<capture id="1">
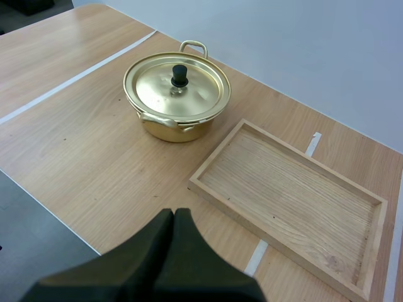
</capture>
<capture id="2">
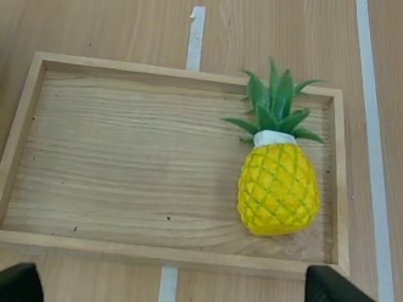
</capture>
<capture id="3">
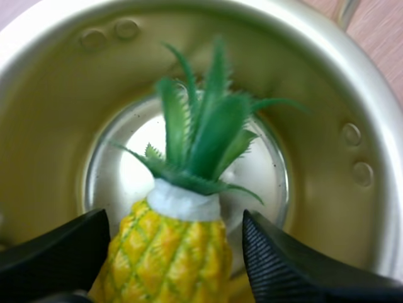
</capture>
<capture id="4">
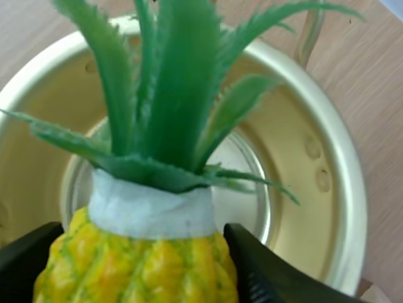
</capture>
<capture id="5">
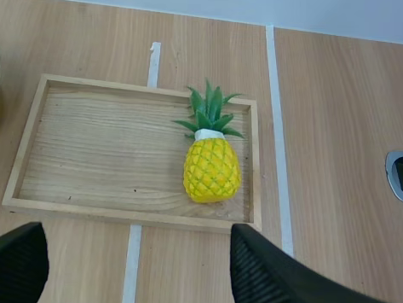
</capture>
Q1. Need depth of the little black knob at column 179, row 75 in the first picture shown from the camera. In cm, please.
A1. Around 36.9 cm

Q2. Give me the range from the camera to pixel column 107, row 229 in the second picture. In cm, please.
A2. Around 35.1 cm

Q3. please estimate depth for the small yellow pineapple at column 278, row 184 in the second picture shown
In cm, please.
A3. Around 31.2 cm

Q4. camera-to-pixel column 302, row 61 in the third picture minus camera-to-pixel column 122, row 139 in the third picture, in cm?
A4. Around -5.5 cm

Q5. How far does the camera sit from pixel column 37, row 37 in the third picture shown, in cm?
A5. Around 8.4 cm

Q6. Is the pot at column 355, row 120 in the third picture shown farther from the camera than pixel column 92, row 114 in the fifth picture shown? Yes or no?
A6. No

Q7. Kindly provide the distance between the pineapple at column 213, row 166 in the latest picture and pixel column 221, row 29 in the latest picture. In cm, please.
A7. Around 25.2 cm

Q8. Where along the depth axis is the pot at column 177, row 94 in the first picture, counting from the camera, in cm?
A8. Around 37.3 cm

